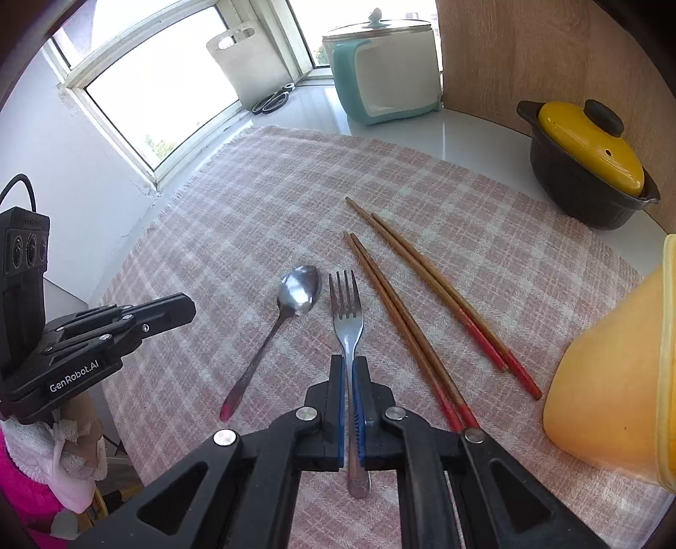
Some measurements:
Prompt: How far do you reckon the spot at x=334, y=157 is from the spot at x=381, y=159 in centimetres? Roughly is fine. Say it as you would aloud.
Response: Six centimetres

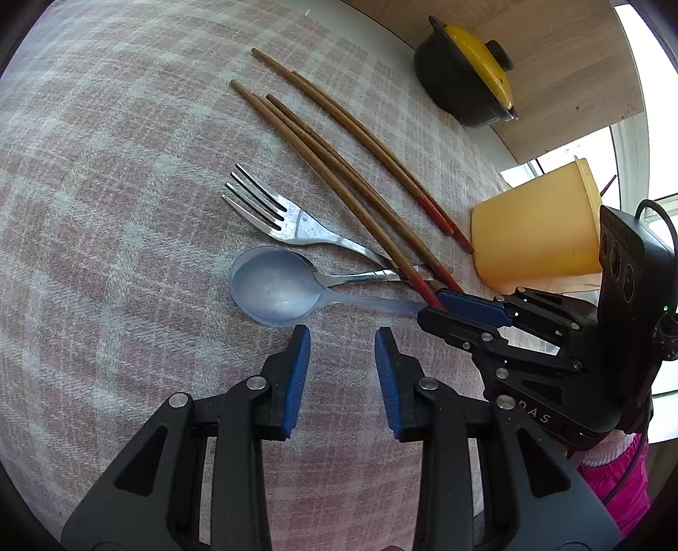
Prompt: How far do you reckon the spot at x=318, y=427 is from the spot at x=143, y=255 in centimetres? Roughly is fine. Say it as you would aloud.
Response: Twelve centimetres

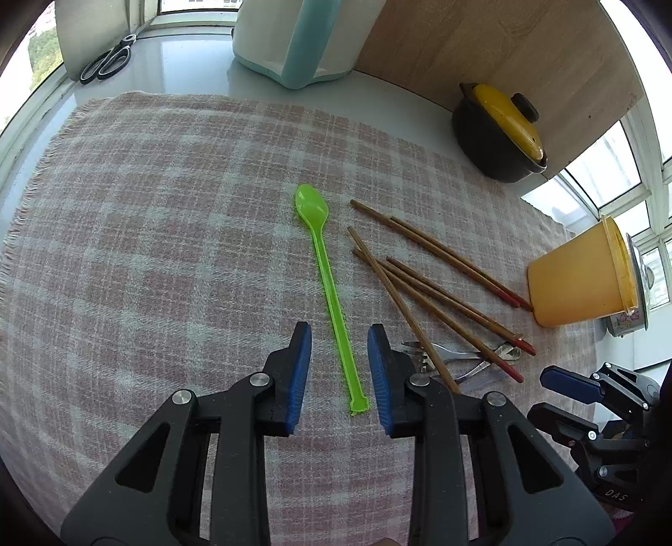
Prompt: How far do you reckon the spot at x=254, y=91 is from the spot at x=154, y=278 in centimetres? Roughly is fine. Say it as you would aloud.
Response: Twenty-two centimetres

